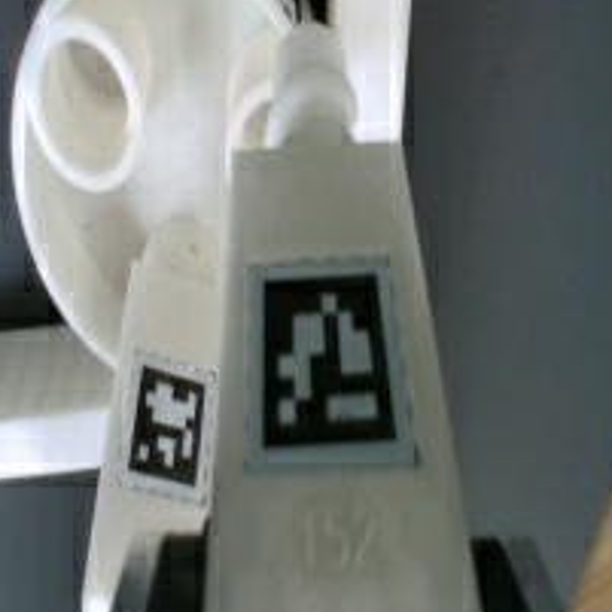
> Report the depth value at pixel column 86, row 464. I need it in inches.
7.9 inches
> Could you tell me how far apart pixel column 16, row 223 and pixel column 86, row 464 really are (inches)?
2.4 inches
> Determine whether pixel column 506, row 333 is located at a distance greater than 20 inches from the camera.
No
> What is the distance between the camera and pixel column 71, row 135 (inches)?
6.0 inches
